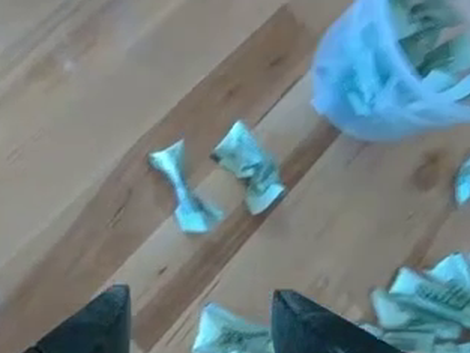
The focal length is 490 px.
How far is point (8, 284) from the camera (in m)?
0.25
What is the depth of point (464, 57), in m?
0.29
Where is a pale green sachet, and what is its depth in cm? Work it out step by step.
Position in the image: (198, 215)
Opposite edges: (166, 149), (207, 231)
Size in pixels = sqrt((207 - 166)**2 + (231 - 149)**2) = 92 px
True size ~ 5.2 cm
Depth = focal length * true size / size in pixels = 490 * 5.2 / 92 = 27.7 cm
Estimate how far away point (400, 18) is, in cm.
27.1
